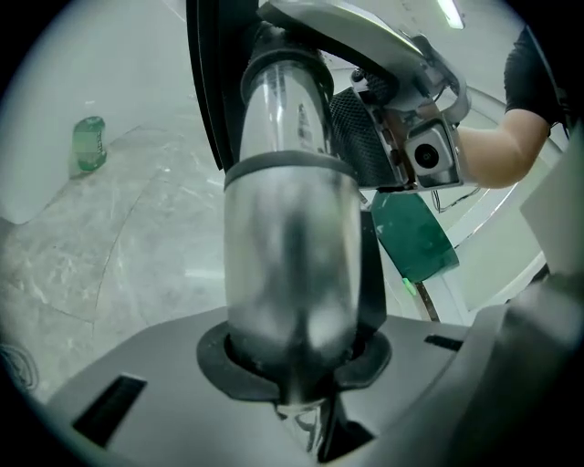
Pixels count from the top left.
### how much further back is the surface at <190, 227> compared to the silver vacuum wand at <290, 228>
about 251 millimeters

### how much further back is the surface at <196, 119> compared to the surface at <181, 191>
about 352 millimeters

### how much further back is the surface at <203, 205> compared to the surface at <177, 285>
about 148 millimeters

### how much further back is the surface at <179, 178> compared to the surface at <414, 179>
about 279 millimeters

